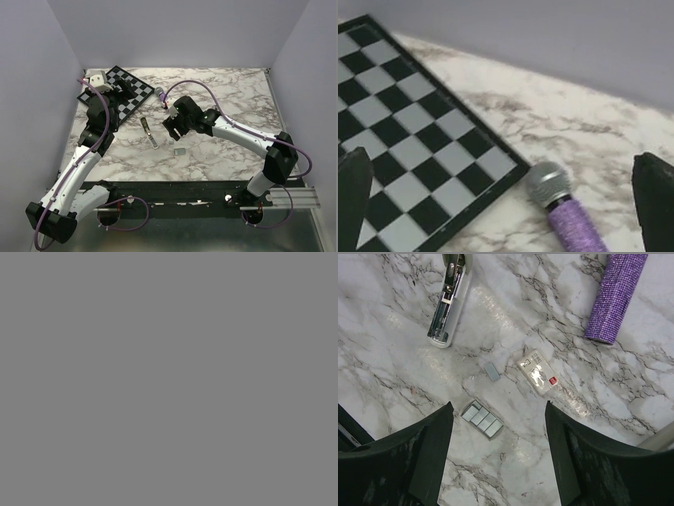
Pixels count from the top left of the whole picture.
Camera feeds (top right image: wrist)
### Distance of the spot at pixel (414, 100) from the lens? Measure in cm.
approx. 57.8 cm

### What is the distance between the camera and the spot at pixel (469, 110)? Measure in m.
approx. 0.593 m

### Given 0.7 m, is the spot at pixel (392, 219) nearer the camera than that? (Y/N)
Y

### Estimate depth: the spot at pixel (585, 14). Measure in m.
approx. 0.630 m

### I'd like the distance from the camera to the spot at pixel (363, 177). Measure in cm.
approx. 14.6 cm

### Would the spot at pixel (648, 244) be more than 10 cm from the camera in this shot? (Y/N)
Y

